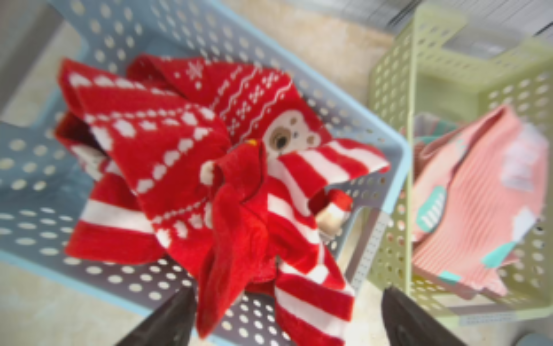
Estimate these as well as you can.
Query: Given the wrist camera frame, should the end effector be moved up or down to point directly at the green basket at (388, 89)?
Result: up
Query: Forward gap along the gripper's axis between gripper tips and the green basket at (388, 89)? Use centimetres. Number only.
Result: 18.0
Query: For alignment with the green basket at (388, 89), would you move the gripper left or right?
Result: right
